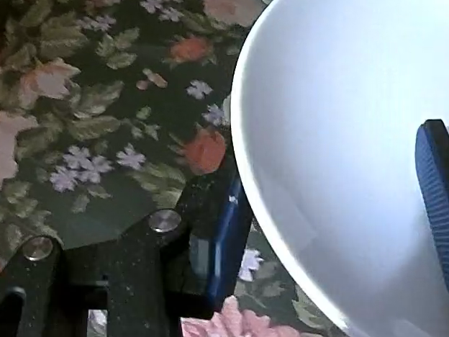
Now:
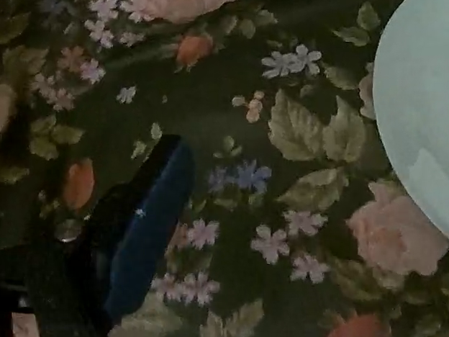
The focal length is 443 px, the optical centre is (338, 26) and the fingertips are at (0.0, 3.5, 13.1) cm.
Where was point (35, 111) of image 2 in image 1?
out of view
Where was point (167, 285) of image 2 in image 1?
[85, 22]
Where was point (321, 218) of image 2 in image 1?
out of view
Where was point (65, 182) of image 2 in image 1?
out of view
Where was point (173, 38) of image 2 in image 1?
out of view
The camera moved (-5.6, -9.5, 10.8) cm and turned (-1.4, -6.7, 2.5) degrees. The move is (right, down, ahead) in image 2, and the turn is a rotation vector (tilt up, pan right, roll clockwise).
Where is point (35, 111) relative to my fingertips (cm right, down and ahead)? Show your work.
Same point in image 1: out of view, so can't triangulate
Depth by eye ≈ 17.2 cm
Right of the camera ≈ -14.4 cm
Down from the camera ≈ 4.0 cm
From the fingertips = (right, down, depth) - fingertips = (-14.4, 4.0, 17.2) - (0.0, 3.5, 13.1) = (-14.4, 0.5, 4.1) cm
Between the fingers? no
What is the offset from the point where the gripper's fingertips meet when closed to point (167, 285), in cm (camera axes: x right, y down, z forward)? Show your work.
Same point in image 1: (85, 22)
Lens distortion: too large to triangulate
Depth by eye ≈ 13.1 cm
Right of the camera ≈ -6.2 cm
Down from the camera ≈ 9.3 cm
From the fingertips = (right, down, depth) - fingertips = (-6.2, 9.3, 13.1) - (0.0, 3.5, 13.1) = (-6.2, 5.8, 0.0) cm
Between the fingers? no
